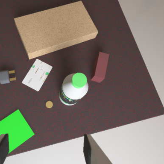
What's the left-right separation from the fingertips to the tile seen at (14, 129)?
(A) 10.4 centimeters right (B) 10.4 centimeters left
(B) 10.4 centimeters left
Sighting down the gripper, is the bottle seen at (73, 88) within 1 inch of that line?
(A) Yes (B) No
(B) No
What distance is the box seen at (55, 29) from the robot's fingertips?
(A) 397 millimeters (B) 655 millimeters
(A) 397 millimeters
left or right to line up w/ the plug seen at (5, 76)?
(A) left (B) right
(A) left
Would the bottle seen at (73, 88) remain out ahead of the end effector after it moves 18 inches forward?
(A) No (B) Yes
(A) No
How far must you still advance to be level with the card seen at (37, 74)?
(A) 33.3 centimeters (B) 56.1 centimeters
(A) 33.3 centimeters
